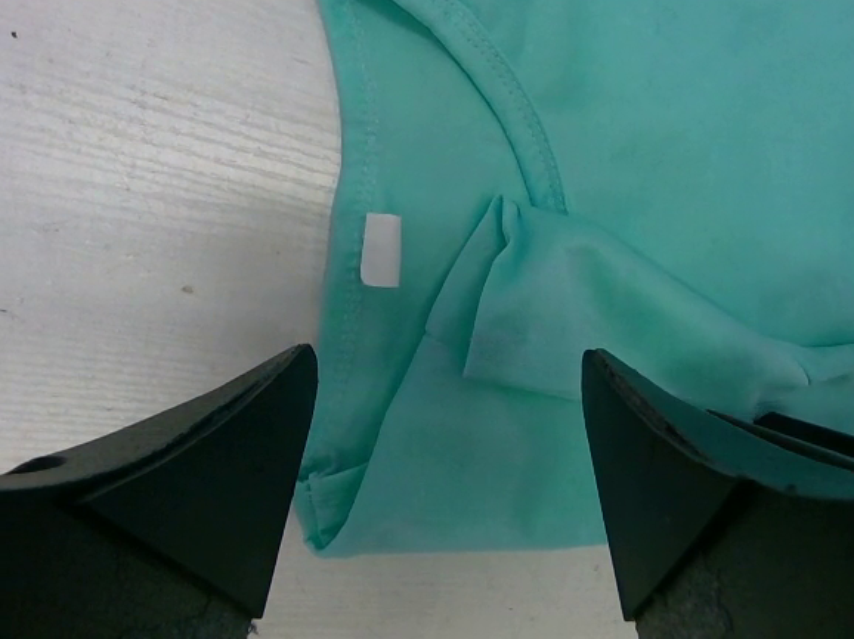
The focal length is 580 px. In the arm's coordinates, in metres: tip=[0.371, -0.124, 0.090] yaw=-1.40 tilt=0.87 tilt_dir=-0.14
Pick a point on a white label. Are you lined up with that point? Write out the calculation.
White label: at (381, 226)
Where the gripper would land if it went straight down: (393, 324)
Error right in the image: about -0.005 m
Error up in the image: about 0.035 m
Image right, in the arm's axes = (cos(yaw), sin(yaw)) = (cos(-1.40), sin(-1.40)) = (0.170, -0.985)
Image up, in the arm's axes = (-sin(yaw), cos(yaw)) = (0.985, 0.170)
Move = error right * image right + error up * image up = -0.005 * (0.170, -0.985) + 0.035 * (0.985, 0.170) = (0.034, 0.011) m
Target = tip + move = (0.371, -0.124) + (0.034, 0.011) = (0.405, -0.113) m
Length of the move = sqrt(0.034^2 + 0.011^2) = 0.036 m
Lined up (within 0.02 m)? 0.036 >= 0.02, so no
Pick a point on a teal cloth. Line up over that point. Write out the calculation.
Teal cloth: at (647, 145)
Where the gripper would land if it went straight down: (393, 324)
Error right in the image: about 0.105 m
Error up in the image: about 0.071 m
Image right, in the arm's axes = (cos(yaw), sin(yaw)) = (cos(-1.40), sin(-1.40)) = (0.170, -0.985)
Image up, in the arm's axes = (-sin(yaw), cos(yaw)) = (0.985, 0.170)
Move = error right * image right + error up * image up = 0.105 * (0.170, -0.985) + 0.071 * (0.985, 0.170) = (0.088, -0.091) m
Target = tip + move = (0.371, -0.124) + (0.088, -0.091) = (0.459, -0.215) m
Length of the move = sqrt(0.088^2 + (-0.091)^2) = 0.127 m
Lined up to begin with (within 0.02 m)? 0.127 >= 0.02, so no
